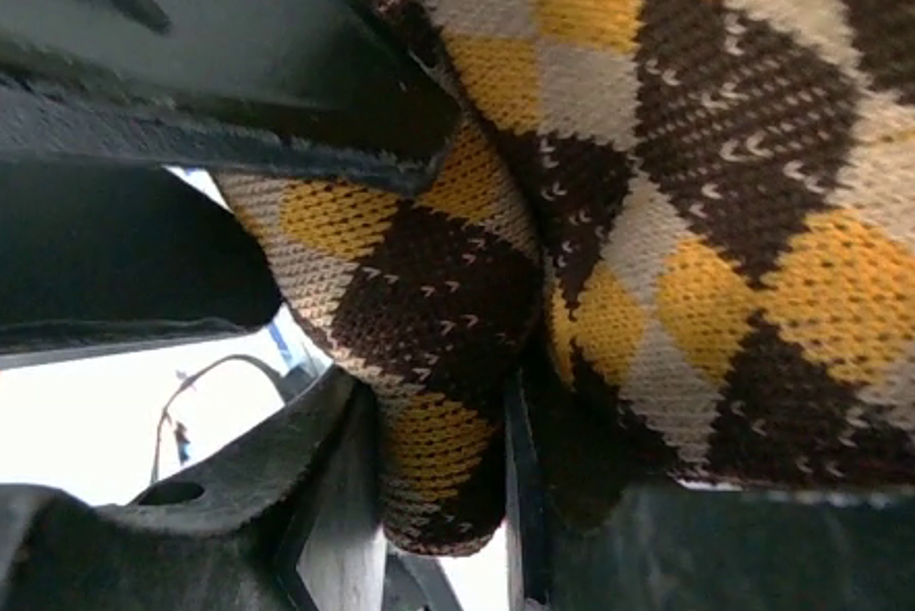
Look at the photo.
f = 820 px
Operator: Do we move right or left to line up with the checkered sock at x=731, y=160?
Robot: right
